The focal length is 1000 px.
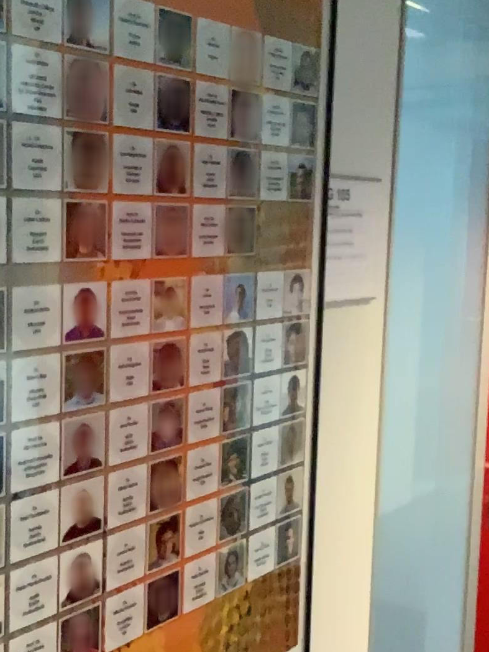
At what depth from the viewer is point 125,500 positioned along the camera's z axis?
1.27m

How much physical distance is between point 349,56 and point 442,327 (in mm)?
671

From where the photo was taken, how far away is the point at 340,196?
1643 mm

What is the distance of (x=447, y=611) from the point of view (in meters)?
2.35

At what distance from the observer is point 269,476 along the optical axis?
153 cm

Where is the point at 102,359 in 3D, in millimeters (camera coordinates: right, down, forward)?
(-171, 41, 1205)

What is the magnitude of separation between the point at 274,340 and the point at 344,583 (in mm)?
551

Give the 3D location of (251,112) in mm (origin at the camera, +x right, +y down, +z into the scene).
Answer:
(10, -299, 1398)

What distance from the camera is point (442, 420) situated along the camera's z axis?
2148 mm

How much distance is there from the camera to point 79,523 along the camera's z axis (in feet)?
3.94

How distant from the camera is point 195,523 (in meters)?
1.39

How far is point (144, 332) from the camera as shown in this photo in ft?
4.14

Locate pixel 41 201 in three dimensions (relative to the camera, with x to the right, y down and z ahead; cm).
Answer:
(-22, -14, 110)

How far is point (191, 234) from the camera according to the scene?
4.31 feet
